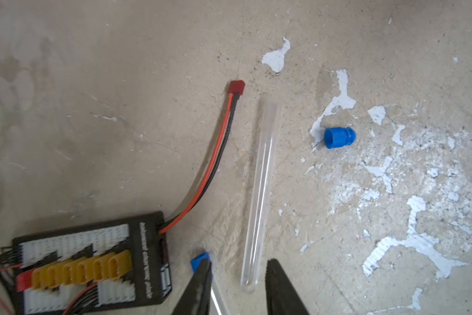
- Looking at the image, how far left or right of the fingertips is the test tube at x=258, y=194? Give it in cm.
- From here, 1.7 cm right.
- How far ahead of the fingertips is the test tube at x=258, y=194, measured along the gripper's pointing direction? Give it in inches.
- Roughly 3.2 in.
